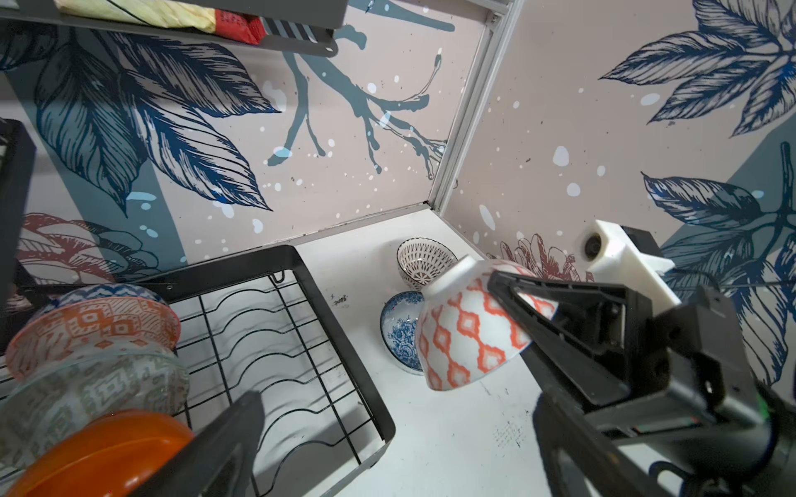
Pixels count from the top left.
1. Would a small rightward shift of the gripper, as seen by the wrist camera, take it toward or away from the orange lattice at pixel [469, 331]?
[A] toward [B] away from
A
2. Sweeping sideways from the photo's centre, which direction gets you to the glossy orange bowl at pixel [107, 451] before you hit the edge, left or right?
[A] left [B] right
A
